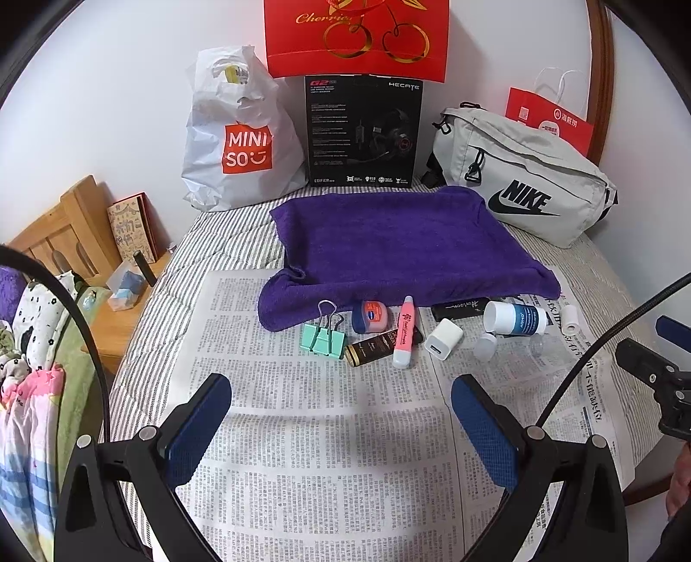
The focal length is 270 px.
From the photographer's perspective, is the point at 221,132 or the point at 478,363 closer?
the point at 478,363

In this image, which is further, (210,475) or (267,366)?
(267,366)

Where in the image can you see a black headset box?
(362,129)

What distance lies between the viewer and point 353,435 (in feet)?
0.65

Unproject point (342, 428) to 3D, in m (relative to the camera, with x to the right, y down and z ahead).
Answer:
(0.001, 0.106, 0.202)

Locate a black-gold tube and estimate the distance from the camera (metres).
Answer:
(374,346), 0.253 metres

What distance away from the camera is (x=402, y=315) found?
0.26 m

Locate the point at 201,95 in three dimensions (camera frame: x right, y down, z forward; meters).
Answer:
(-0.215, -0.315, 0.275)

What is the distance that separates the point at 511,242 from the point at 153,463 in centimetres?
43.8

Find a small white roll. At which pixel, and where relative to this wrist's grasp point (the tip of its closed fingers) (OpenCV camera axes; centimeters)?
(568, 318), offset (31.9, -0.9, 13.8)

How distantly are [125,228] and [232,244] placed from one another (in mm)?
525

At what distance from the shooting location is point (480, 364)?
242 mm

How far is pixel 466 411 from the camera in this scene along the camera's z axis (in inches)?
3.70

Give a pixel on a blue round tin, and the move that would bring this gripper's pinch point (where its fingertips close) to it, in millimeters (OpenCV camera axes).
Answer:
[369,317], offset (29, -18, 134)

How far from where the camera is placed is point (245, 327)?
0.28 metres

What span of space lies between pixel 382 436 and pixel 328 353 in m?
0.10

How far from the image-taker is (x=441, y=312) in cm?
27.9

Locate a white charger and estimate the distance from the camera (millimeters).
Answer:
[443,338], 238 millimeters

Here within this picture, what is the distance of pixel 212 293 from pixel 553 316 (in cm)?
46.0

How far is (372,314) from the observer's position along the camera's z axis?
26.7 cm

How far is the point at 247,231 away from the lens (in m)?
0.41

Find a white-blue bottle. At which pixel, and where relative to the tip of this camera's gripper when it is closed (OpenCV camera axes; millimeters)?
[515, 318], offset (190, -15, 112)

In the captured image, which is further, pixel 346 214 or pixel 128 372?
pixel 346 214
